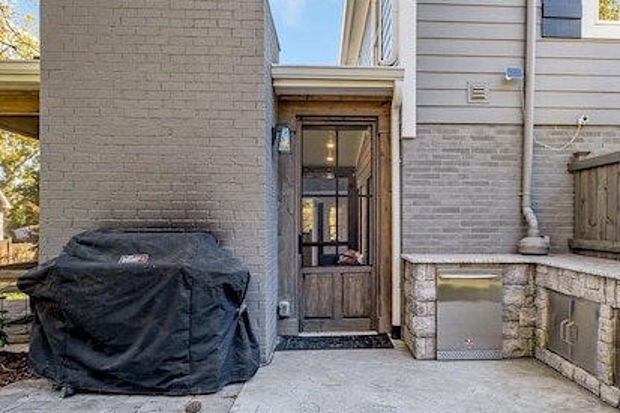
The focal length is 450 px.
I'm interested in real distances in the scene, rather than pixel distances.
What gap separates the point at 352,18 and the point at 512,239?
6.21 m

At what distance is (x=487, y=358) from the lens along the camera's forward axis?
385 cm

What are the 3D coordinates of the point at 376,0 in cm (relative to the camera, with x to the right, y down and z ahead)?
(100, -304, 667)

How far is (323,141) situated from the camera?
489 centimetres

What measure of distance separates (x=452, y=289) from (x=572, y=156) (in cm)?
201

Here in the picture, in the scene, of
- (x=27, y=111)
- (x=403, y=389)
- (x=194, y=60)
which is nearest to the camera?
(x=403, y=389)

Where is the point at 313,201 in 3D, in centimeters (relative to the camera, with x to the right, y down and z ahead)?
(5, -4, 486)

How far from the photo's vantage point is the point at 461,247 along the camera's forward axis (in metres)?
4.51

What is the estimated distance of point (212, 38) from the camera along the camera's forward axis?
3.92 meters

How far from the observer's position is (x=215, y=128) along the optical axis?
154 inches

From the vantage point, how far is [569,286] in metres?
3.38

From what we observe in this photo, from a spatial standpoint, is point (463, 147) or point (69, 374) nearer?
point (69, 374)

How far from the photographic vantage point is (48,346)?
3.47 m

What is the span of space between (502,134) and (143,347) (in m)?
3.84

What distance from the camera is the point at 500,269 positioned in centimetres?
391

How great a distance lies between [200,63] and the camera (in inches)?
154

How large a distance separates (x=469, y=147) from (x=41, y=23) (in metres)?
4.00

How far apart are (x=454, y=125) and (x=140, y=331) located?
3442 mm

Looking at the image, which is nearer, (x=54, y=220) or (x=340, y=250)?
(x=54, y=220)

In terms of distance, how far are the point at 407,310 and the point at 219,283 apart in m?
1.96

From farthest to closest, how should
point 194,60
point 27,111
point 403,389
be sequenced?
point 27,111 > point 194,60 > point 403,389

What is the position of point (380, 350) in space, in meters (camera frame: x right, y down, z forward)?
(0.68, 1.38, 4.18)

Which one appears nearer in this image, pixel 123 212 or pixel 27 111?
pixel 123 212
